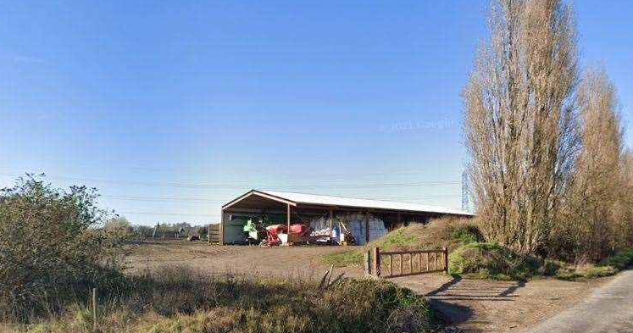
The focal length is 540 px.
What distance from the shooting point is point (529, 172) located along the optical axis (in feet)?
83.8

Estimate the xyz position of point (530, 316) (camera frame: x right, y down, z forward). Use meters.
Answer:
(4.87, 3.43, 12.54)

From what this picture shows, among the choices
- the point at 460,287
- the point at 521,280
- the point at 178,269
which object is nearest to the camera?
the point at 178,269

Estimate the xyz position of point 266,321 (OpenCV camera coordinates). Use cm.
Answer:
(-85, 264, 910)

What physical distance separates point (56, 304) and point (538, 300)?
1219 centimetres

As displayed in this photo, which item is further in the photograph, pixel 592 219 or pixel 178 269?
pixel 592 219

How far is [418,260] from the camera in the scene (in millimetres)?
20730

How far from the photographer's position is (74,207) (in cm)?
1097

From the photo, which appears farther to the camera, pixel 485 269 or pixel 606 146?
pixel 606 146

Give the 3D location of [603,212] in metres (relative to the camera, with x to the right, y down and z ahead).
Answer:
(16.61, 2.65, 31.99)

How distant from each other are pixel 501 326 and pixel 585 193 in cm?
2059

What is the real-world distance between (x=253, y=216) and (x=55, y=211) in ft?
118

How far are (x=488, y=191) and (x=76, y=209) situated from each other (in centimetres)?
2010

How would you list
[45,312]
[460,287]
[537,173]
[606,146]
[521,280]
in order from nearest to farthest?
[45,312]
[460,287]
[521,280]
[537,173]
[606,146]

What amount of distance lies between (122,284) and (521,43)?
22083 mm

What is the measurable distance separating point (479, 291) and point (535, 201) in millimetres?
10804

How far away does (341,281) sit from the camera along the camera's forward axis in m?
12.2

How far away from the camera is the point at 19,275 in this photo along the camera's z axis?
10.0 metres

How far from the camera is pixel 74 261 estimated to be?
10930 mm

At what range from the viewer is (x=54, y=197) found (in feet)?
35.3

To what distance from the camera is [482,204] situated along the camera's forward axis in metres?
26.4

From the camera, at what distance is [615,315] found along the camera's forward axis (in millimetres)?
12510

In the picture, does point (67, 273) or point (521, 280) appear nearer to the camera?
point (67, 273)
